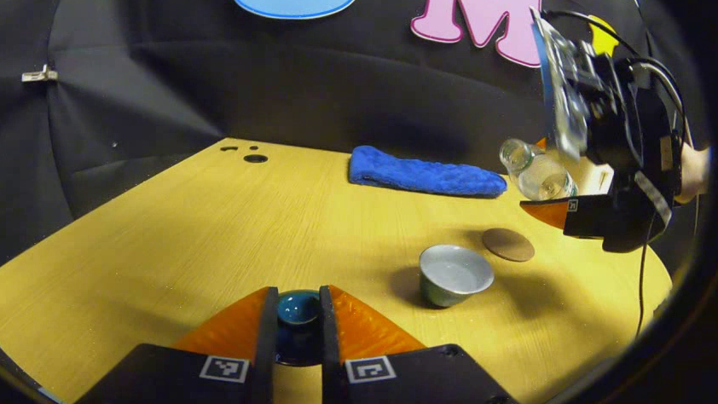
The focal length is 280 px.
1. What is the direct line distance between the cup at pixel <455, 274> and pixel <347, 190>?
Approx. 27.8cm
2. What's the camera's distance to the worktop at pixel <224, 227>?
Approx. 31.2cm
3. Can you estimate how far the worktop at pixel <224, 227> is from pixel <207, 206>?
Approx. 6.7cm
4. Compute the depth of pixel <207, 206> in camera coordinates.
Approx. 34.8cm
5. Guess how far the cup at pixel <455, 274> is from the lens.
Approx. 26.2cm
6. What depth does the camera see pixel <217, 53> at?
Approx. 46.8cm
